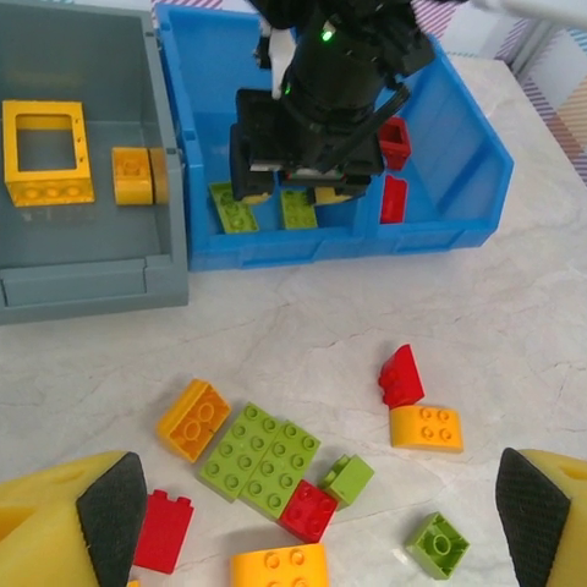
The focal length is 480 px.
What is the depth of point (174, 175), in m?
0.33
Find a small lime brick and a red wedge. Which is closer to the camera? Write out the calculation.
Small lime brick: pixel (437, 544), depth ≈ 35.3 cm
Red wedge: pixel (401, 377), depth ≈ 39.6 cm
Compare the depths: 35.3 < 39.6
Closer to the camera: small lime brick
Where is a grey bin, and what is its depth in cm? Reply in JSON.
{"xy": [67, 287], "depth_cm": 33.5}
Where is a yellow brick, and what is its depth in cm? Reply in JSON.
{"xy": [135, 175], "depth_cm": 43.3}
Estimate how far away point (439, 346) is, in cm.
46.0
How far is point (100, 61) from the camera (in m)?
0.43
